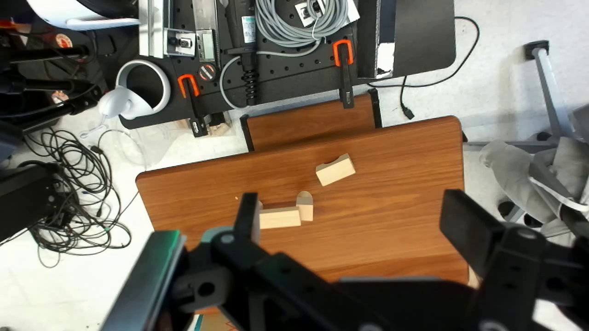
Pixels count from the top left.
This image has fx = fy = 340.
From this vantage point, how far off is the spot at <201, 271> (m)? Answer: about 0.11 m
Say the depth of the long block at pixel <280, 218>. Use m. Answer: about 0.57 m
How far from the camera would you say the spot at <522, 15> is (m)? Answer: about 1.17 m
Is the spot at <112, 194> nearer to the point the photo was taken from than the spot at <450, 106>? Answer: no
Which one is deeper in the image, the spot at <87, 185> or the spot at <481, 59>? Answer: the spot at <87, 185>
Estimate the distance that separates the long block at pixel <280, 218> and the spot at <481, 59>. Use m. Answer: about 1.09 m
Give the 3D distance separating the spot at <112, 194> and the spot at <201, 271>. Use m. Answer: about 1.88 m
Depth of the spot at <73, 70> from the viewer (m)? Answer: about 0.63 m
